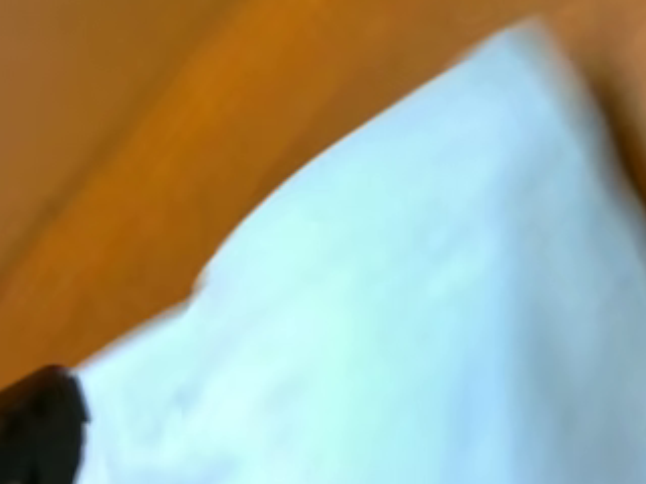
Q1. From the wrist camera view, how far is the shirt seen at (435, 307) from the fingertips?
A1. Roughly 17.9 cm

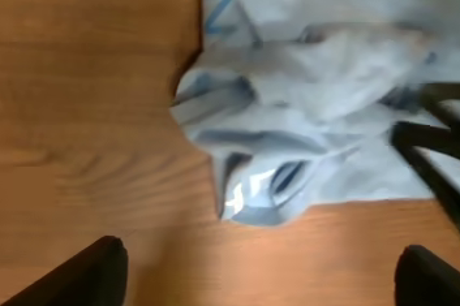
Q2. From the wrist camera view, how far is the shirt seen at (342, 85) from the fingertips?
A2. Roughly 18.0 cm

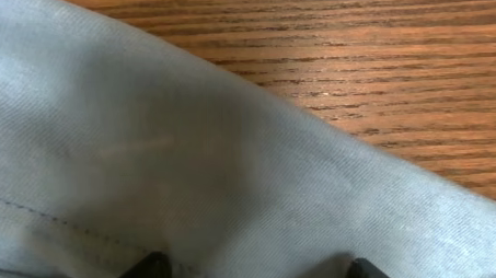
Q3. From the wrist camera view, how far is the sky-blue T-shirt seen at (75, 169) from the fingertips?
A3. Roughly 5.6 cm

